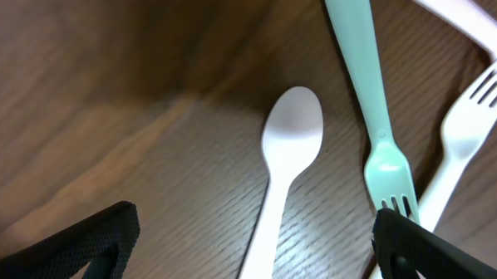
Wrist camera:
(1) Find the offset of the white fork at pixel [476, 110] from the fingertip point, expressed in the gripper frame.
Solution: right: 12.8 centimetres, up: 1.7 centimetres, forward: 7.3 centimetres
